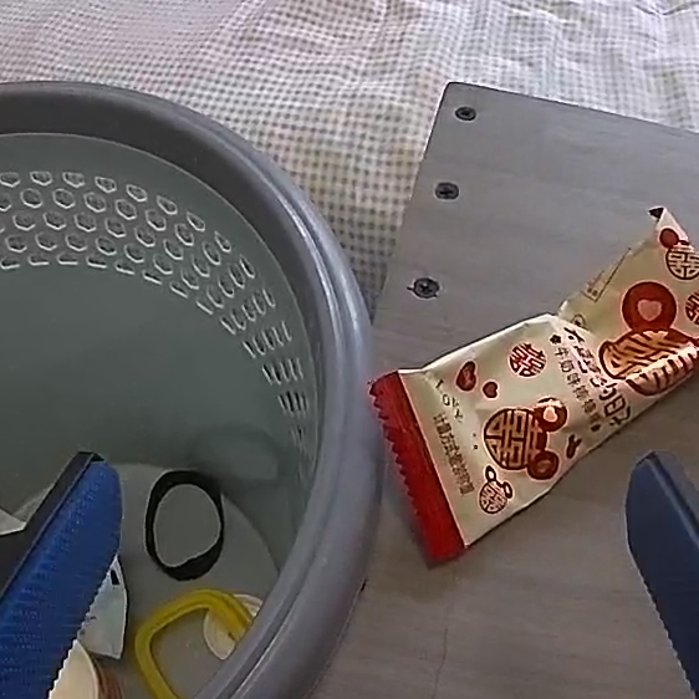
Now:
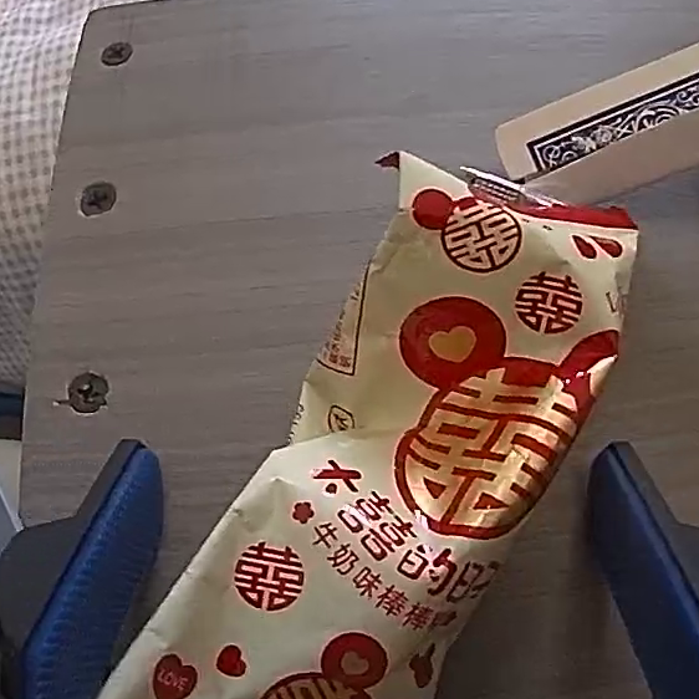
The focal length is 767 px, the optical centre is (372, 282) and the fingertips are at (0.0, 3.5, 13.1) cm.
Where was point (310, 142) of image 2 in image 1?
[574, 198]
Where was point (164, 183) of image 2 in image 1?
[487, 195]
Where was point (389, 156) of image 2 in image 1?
[656, 208]
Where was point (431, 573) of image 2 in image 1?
[603, 390]
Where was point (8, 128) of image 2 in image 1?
[321, 141]
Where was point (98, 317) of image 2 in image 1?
[437, 252]
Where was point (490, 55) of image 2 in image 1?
[689, 180]
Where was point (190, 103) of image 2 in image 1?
[507, 156]
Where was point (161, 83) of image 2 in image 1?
[491, 138]
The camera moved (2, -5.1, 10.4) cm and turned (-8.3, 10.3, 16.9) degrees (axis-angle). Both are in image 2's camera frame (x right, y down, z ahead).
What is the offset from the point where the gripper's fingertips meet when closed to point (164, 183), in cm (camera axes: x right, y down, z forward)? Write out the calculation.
Match in image 1: (487, 195)
Lens distortion: small
Without the rotation = (487, 195) rotated by (8.3, -10.3, -16.9) degrees = (304, 72)
Parallax in x = 304 − 164 = 140 px
Pixels from centre = 304 − 372 = -68 px
Depth = (focal length × move right − pixels from centre × move ahead) / parallax = (767 × 2 − (-68) × 10.4) / 140 = (1534 − (-707.2)) / 140 = 2241.2 / 140 = 16.0 cm
Right of the camera ≈ -4.5 cm
Down from the camera ≈ -2.1 cm
From the fingertips = (right, down, depth) − fingertips = (-4.5, -2.1, 16.0) − (0.0, 3.5, 13.1) = (-4.5, -5.6, 2.9) cm
If I closed now, would that point be between the fingertips? no
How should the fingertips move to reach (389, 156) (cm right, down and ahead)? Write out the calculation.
Match in image 1: (656, 208)
Lens distortion: too large to triangulate
Depth ≈ 15.4 cm
Right of the camera = (x − centre x) × depth / focal length = (389 − 372) × 15.4 / 767 = 0.3 cm
Down from the camera = (y − centre y) × depth / focal length = (156 − 282) × 15.4 / 767 = -2.5 cm
From the fingertips = (right, down, depth) − fingertips = (0.3, -2.5, 15.4) − (0.0, 3.5, 13.1) = (0.3, -6.0, 2.3) cm
If I closed now, would that point be between the fingertips? no
